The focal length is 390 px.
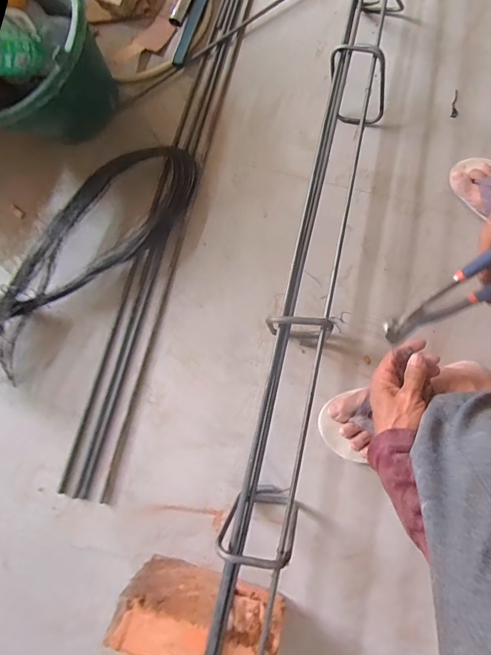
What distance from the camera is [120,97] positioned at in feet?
2.215

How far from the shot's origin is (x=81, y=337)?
2.274ft

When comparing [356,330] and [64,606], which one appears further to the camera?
[64,606]

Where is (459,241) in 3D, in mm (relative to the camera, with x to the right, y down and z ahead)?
(352, -144, 557)

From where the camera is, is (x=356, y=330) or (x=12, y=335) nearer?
(x=356, y=330)

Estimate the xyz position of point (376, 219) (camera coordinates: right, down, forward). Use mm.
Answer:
(220, -185, 587)

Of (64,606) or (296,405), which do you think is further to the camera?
(64,606)

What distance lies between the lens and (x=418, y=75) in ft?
1.841

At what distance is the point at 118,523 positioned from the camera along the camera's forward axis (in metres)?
0.680

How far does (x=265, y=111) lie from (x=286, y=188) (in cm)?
14.9

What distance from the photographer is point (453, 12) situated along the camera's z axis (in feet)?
1.766

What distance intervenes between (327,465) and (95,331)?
41.3 centimetres

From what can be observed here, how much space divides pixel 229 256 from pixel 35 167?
0.383m

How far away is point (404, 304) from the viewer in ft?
1.874

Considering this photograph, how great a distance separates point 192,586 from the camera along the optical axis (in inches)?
23.82

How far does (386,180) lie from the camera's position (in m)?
0.581

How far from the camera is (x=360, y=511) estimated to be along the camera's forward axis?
1.969ft

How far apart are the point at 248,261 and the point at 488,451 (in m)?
0.448

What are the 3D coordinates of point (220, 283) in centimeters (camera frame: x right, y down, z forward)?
(-3.2, -8.5, 64.0)

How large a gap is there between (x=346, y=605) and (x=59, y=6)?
97.8cm

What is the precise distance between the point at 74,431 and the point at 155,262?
0.901 feet
